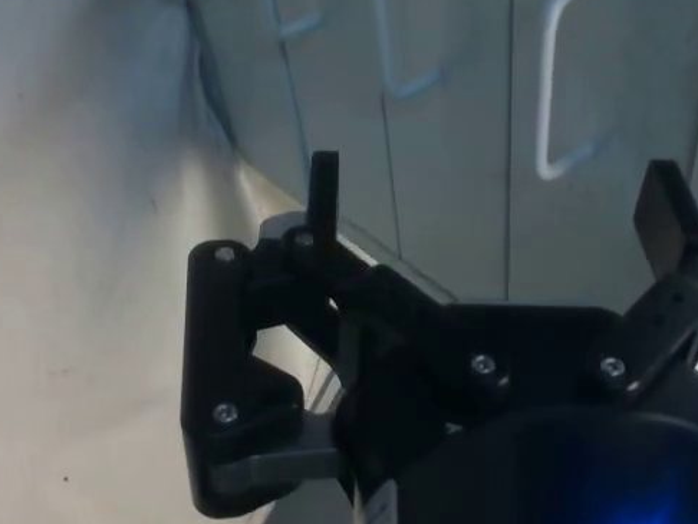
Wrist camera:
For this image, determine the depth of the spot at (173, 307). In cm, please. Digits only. 60.1
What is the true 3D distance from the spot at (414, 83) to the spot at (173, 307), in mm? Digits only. 301
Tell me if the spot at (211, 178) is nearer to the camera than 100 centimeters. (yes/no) yes
